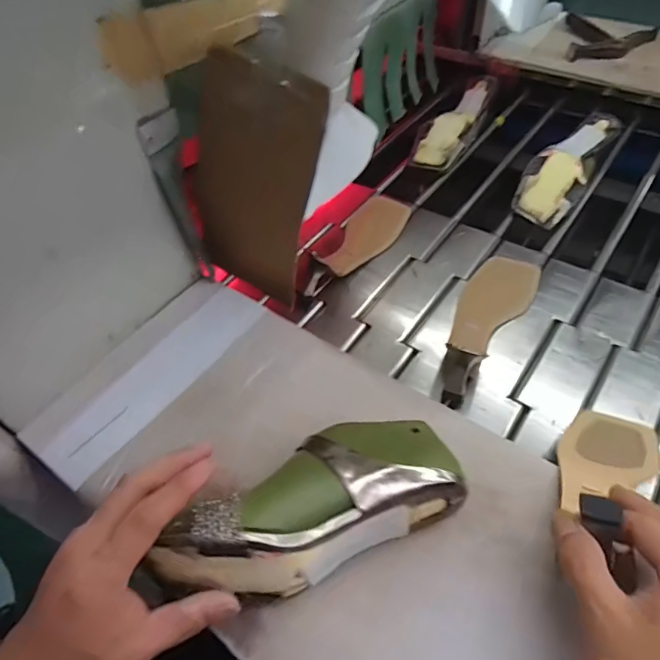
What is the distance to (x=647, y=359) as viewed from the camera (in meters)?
0.506

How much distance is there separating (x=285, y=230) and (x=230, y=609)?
1.020 ft

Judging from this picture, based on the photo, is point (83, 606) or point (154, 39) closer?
point (83, 606)

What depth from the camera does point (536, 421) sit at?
0.471m

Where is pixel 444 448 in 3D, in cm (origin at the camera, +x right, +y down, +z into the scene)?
(9.0, 9.3, 37.3)

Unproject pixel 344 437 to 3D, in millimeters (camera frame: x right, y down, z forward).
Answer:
(12, 87, 384)

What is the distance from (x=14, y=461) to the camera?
43.2 centimetres

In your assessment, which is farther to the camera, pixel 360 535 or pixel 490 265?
pixel 490 265

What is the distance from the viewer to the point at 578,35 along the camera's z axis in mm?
875

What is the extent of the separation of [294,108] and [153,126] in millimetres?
126

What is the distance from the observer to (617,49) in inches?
32.40

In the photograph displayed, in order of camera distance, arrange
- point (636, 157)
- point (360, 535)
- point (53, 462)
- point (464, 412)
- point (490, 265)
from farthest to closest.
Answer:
point (636, 157) → point (490, 265) → point (464, 412) → point (53, 462) → point (360, 535)

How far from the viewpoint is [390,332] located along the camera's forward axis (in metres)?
0.554

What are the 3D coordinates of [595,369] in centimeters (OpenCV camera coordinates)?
(28.1, 4.2, 50.4)

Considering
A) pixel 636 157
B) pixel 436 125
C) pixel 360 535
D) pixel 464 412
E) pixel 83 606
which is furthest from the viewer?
pixel 636 157

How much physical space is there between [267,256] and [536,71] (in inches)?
27.55

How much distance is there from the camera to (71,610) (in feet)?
0.874

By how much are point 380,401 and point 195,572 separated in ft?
0.770

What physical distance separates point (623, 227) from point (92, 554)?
70.1cm

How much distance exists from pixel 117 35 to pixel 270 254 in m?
0.208

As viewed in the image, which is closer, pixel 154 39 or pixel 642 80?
pixel 154 39

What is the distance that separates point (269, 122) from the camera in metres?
0.406

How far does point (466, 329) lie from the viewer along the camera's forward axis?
53.6 centimetres
